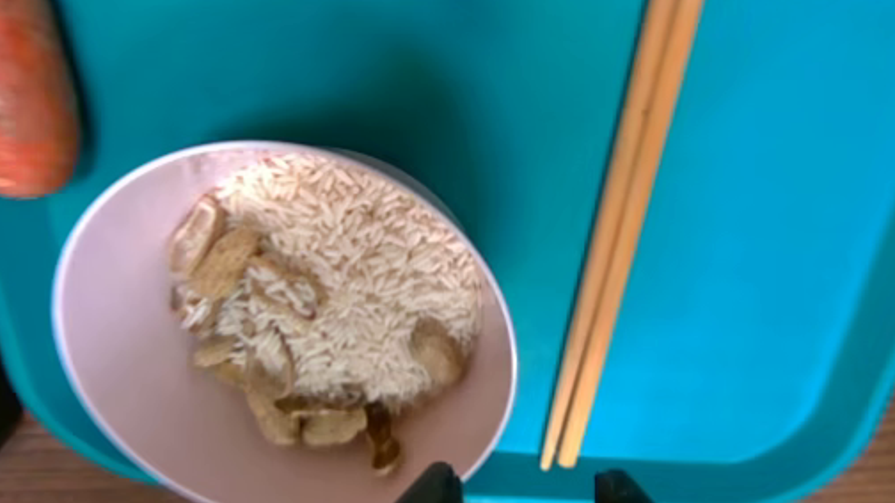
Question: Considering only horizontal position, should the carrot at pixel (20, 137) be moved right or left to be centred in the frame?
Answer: right

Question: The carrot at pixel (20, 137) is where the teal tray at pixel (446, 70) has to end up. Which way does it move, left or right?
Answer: left

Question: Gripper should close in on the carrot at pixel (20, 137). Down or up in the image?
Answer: up

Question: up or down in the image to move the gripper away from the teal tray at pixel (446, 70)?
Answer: down

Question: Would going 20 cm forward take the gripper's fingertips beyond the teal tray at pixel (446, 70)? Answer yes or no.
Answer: yes

